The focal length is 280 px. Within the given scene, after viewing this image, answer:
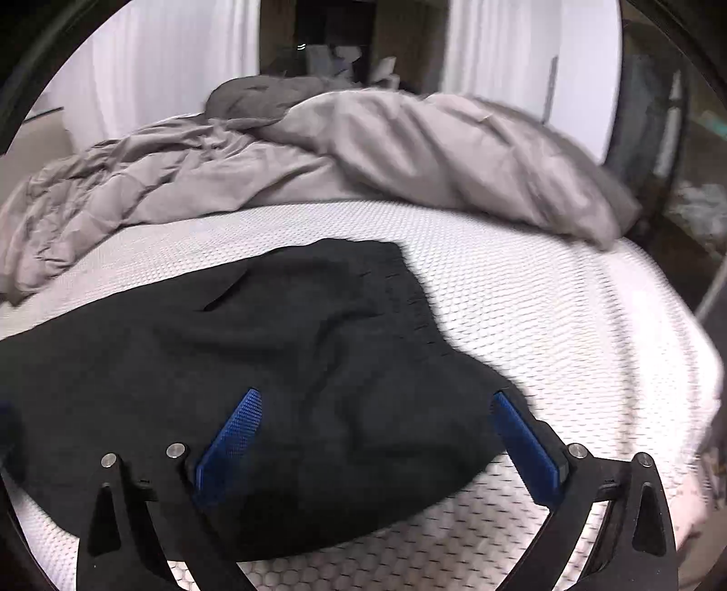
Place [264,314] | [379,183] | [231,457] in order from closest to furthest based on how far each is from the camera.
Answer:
[231,457] → [264,314] → [379,183]

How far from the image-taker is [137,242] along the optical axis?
1.257 ft

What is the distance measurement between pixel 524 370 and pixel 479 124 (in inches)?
16.19

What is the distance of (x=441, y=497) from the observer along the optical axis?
132mm

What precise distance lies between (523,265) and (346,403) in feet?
0.965

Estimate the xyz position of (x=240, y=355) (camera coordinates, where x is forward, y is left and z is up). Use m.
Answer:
(0.198, 0.100, -0.034)

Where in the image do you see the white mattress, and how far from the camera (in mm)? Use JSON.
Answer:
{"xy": [568, 346], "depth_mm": 227}

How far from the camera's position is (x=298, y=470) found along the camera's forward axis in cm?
13.9

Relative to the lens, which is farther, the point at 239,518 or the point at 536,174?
the point at 536,174

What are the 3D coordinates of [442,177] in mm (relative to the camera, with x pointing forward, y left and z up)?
(414, -119, 219)

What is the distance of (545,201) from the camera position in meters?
0.366

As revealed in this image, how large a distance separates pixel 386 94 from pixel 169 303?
0.482 m

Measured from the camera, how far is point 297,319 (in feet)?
0.716

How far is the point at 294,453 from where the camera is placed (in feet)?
0.484

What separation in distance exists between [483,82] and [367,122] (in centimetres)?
187.9

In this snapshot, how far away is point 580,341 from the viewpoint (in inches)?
9.07

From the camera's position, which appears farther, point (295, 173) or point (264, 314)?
point (295, 173)

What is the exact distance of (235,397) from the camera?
0.176 metres
